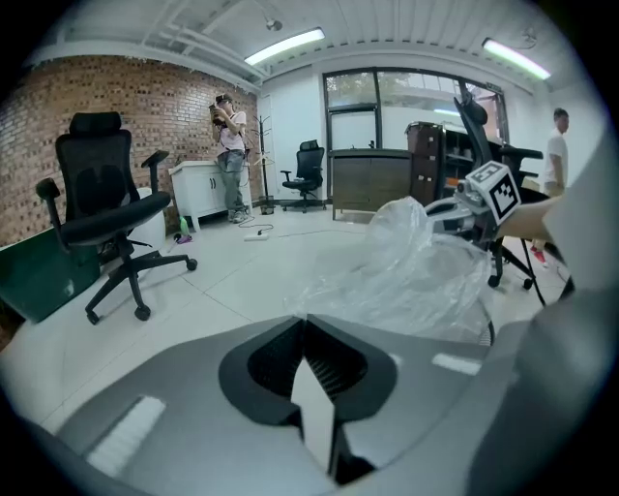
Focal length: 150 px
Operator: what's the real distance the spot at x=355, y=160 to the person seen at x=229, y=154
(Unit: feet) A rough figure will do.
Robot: Approx. 4 ft
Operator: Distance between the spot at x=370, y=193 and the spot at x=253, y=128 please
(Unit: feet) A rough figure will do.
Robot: Approx. 9 ft
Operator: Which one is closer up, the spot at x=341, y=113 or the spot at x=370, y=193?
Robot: The spot at x=370, y=193
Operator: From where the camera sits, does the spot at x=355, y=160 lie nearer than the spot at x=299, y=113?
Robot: Yes
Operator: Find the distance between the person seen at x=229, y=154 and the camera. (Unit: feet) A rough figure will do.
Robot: Approx. 5 ft
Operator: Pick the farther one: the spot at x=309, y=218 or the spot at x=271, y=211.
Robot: The spot at x=271, y=211
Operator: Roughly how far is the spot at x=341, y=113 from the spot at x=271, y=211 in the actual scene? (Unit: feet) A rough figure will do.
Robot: Approx. 7 ft
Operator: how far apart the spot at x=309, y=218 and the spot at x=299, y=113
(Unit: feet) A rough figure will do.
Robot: Approx. 7 ft
